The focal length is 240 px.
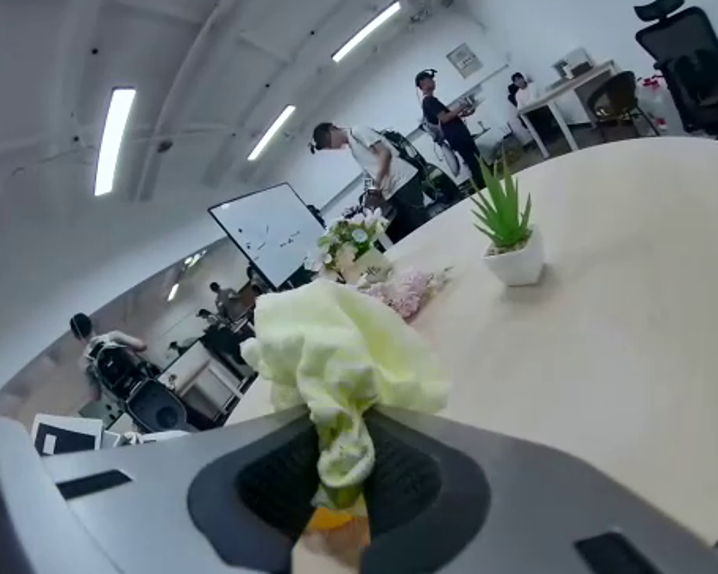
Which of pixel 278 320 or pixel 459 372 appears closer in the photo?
pixel 278 320

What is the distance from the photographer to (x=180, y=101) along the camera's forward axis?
2.195 meters

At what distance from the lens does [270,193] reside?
246.0 cm

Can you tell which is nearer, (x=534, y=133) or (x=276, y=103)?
(x=534, y=133)

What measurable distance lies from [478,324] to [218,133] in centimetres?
474.7

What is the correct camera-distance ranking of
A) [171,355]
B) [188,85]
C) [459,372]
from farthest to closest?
[171,355] > [188,85] > [459,372]

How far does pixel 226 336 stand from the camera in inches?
125.07

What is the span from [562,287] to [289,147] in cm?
566.0

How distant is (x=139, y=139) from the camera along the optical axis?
85.58 inches

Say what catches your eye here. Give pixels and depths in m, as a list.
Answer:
- crumpled pale yellow-green cloth (336, 347): 0.098 m

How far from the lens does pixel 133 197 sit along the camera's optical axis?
2.886 m

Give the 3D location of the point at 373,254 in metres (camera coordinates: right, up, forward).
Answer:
(0.036, 0.081, 0.594)

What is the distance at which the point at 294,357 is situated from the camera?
99mm

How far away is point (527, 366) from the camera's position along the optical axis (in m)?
0.157

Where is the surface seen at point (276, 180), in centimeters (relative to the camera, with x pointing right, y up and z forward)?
(-187.5, 247.1, 504.9)

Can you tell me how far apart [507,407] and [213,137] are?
15.932 feet

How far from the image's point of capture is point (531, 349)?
0.167 meters

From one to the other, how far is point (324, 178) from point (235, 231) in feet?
11.051
